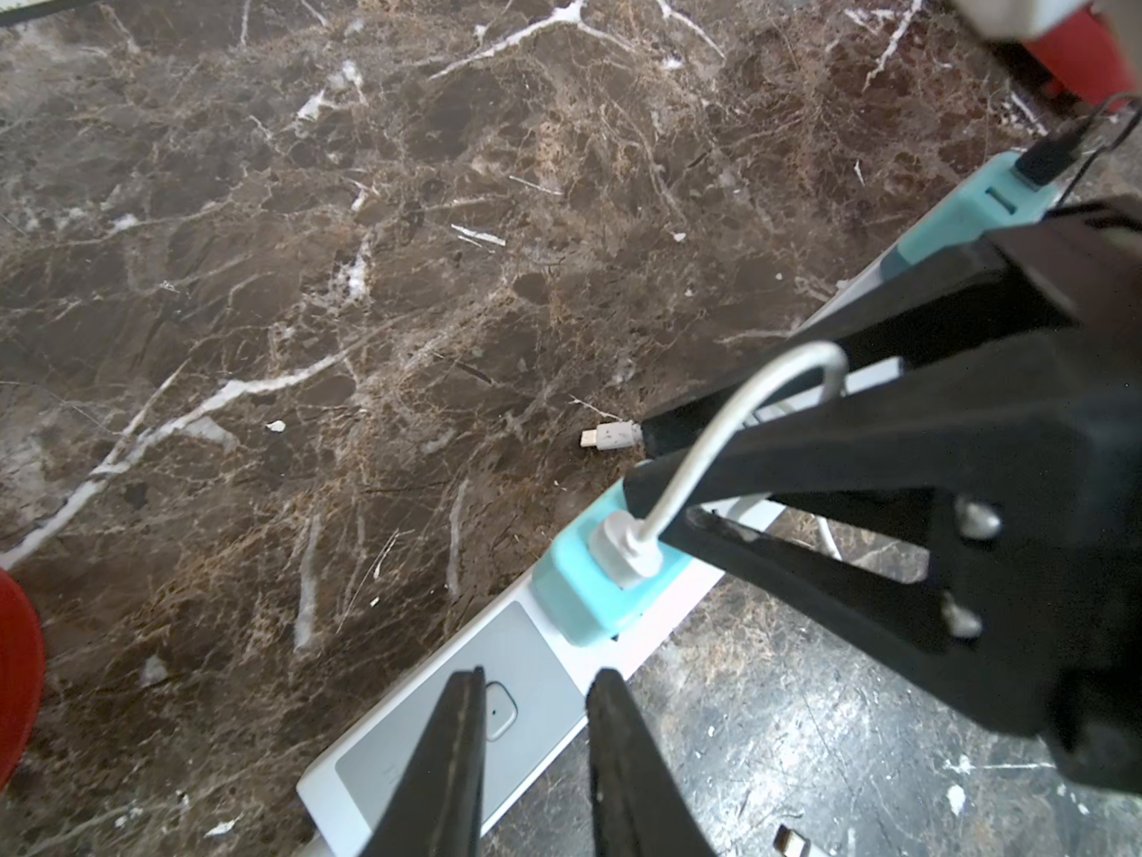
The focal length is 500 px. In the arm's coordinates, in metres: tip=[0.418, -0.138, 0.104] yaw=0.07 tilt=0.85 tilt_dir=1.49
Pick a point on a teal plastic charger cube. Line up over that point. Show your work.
Teal plastic charger cube: at (587, 605)
Spot straight below the gripper: (501, 665)
Offset right in the image ≈ 0.017 m
Offset up in the image ≈ 0.015 m
Image right, in the arm's axes = (cos(yaw), sin(yaw)) = (cos(0.07), sin(0.07)) = (0.998, 0.070)
Image up, in the arm's axes = (-sin(yaw), cos(yaw)) = (-0.070, 0.998)
Move = offset right × image right + offset up × image up = 0.017 × (0.998, 0.070) + 0.015 × (-0.070, 0.998) = (0.016, 0.016) m
New position = tip + move = (0.418, -0.138) + (0.016, 0.016) = (0.434, -0.122) m
Length of the move = √(0.016² + 0.016²) = 0.023 m
Already lined up (within 0.02 m)? 0.023 ≥ 0.02, so no
